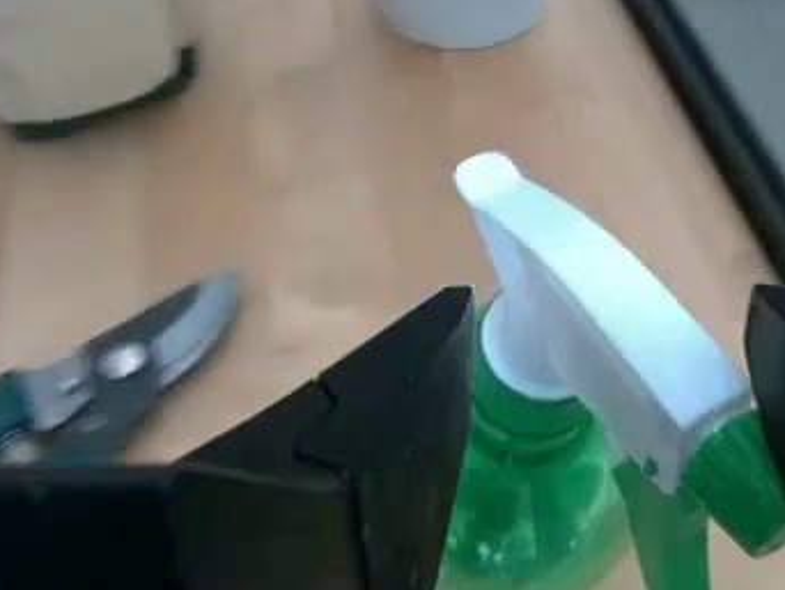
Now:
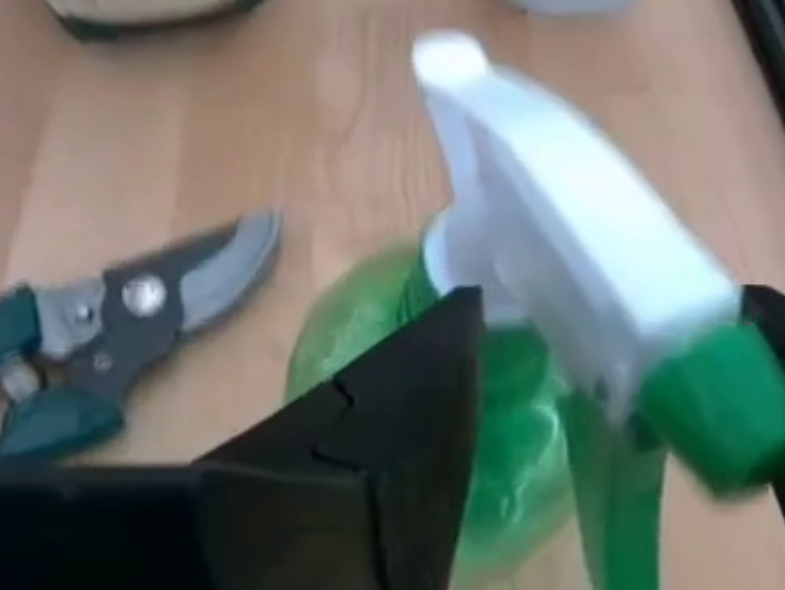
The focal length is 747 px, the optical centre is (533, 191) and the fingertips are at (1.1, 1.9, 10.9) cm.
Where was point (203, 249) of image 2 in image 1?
[169, 312]
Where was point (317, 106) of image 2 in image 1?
[257, 167]
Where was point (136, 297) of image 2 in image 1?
[118, 362]
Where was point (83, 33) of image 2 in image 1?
[31, 133]
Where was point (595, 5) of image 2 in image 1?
[503, 38]
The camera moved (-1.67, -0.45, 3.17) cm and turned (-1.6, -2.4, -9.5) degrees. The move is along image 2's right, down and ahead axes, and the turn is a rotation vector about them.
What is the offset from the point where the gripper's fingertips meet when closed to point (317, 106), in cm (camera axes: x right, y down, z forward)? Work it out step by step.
In image 1: (257, 167)
Lens distortion: small, but there's too little parallax to triangulate reliably
Estimated depth: about 29.9 cm
Right of the camera = (x - centre x) * depth / focal length = (317 - 533) * 29.9 / 747 = -8.6 cm
Down from the camera = (y - centre y) * depth / focal length = (106 - 191) * 29.9 / 747 = -3.4 cm
Offset = (right, down, depth) - fingertips = (-8.6, -3.4, 29.9) - (1.1, 1.9, 10.9) = (-9.7, -5.3, 19.0) cm
If I closed now, would that point be between the fingertips? no
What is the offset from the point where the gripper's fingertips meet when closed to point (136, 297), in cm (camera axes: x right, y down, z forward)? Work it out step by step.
In image 1: (118, 362)
Lens distortion: small
Corrected for the turn = (118, 362) rotated by (1.6, 2.4, 9.5) degrees = (140, 271)
Disparity in y = 271 - 297 = -26 px
Pixels from centre = 271 - 191 = 80 px
Depth = (focal length * move down - pixels from centre * move ahead) / disparity = (747 * (-0.45) - 80 * 3.17) / (-26) = (-336.15 - 253.6) / (-26) = -589.75 / (-26) = 22.7 cm
Right of the camera: about -12.2 cm
Down from the camera: about 3.3 cm
Offset = (right, down, depth) - fingertips = (-12.2, 3.3, 22.7) - (1.1, 1.9, 10.9) = (-13.3, 1.4, 11.8) cm
If I closed now, would that point be between the fingertips? no
